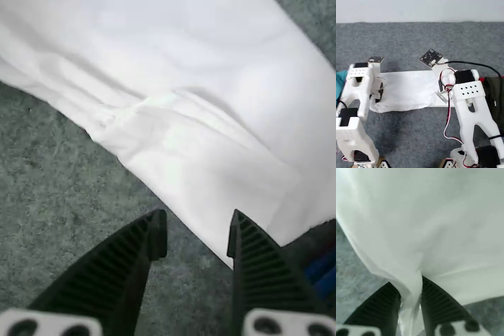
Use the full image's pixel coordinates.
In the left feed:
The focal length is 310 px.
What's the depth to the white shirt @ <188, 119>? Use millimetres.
~197 millimetres
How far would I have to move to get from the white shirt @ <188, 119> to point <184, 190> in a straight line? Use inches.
~2 inches
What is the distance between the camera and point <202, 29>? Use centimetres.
~19 centimetres
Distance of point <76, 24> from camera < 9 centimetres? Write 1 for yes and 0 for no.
0
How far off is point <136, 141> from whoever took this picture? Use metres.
~0.20 metres
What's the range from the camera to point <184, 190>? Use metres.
~0.21 metres
